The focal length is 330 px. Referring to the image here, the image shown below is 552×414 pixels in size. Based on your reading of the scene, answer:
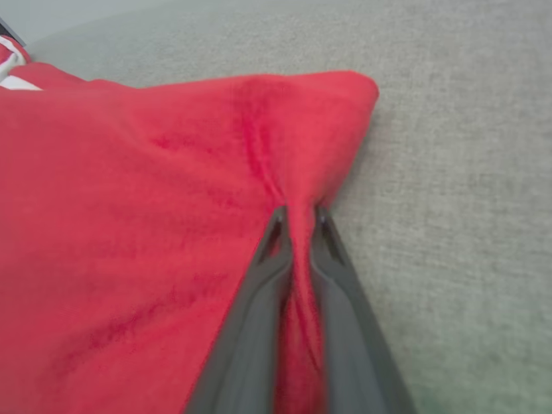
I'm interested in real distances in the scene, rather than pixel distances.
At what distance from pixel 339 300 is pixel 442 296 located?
0.105ft

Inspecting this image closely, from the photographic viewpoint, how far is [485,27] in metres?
0.133

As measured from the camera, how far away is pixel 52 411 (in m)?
0.094

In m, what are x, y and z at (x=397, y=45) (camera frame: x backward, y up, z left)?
(-0.145, 0.076, -0.057)

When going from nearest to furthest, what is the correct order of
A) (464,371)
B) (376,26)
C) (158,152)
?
(464,371), (158,152), (376,26)

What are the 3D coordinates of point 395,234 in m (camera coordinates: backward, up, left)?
(-0.094, -0.008, -0.035)

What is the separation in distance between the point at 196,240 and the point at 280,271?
3.9cm

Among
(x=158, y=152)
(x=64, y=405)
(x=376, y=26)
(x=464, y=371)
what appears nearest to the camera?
(x=464, y=371)

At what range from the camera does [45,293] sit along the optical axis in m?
0.110

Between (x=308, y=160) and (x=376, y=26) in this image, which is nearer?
(x=308, y=160)

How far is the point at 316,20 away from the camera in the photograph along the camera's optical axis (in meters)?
0.187

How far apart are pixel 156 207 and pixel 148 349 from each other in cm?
4.4

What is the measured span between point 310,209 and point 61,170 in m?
0.096

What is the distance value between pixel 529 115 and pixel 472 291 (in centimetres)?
6.6

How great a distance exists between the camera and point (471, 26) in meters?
0.136

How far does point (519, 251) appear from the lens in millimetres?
79

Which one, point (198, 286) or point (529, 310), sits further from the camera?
point (198, 286)

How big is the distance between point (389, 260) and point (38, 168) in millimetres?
131

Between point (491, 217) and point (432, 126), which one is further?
point (432, 126)

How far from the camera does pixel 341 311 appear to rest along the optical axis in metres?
0.067

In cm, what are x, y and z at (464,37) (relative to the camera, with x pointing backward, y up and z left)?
(-13.3, 7.5, -8.3)

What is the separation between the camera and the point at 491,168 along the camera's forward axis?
0.094m

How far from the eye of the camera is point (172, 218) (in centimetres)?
11.0
